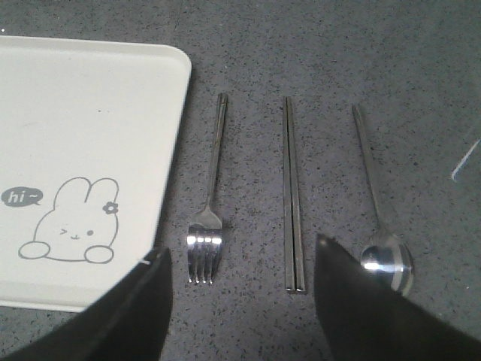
To avoid a collision with the silver fork at [204, 236], should the gripper sidestep left or right?
Right
In terms of the image's left and right, which way does the spoon at [386, 259] go to reach the silver fork at [204, 236]?
Left
Would the fingertips undershoot the level of the spoon at [386, 259] were the gripper moved 66 millimeters forward along its axis? Answer yes or no.
Yes
